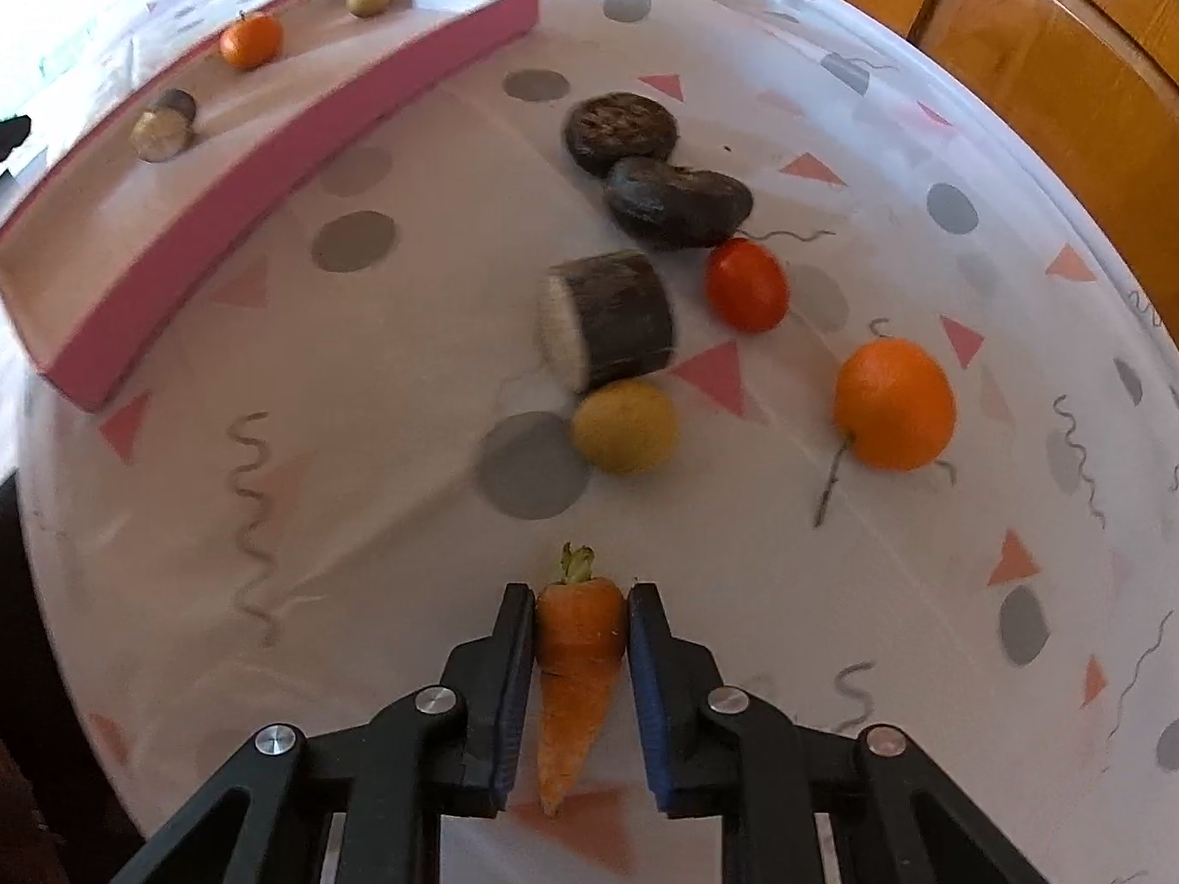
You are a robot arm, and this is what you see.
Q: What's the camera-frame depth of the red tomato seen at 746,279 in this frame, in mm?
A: Its depth is about 150 millimeters.
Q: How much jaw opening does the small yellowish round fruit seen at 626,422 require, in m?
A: Best guess: 0.03 meters.
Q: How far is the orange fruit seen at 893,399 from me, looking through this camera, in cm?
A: It's roughly 13 centimeters from the lens.
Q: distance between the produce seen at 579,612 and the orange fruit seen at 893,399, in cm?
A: Roughly 11 centimeters in a straight line.
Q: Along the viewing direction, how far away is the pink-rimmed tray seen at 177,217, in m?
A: 0.12 meters.
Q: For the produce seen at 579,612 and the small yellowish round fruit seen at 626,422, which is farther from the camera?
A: The small yellowish round fruit, it's more distant.
